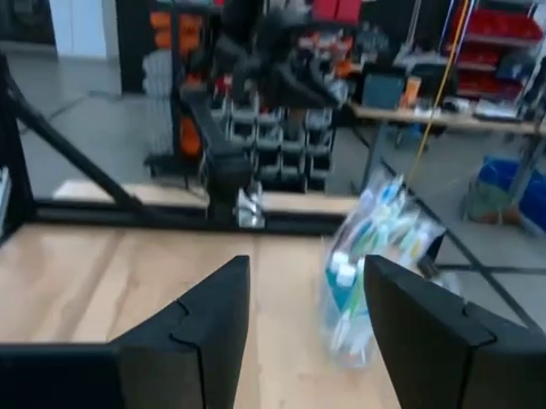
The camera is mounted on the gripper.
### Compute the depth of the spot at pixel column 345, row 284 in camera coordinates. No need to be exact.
approximately 0.5 meters

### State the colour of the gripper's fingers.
The gripper's fingers are black.

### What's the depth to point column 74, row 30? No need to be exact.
approximately 4.8 meters

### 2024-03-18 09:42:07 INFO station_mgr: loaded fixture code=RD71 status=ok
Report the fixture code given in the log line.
RD71

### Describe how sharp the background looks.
The background is blurry and out of focus.

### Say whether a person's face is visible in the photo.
No, it isn't.

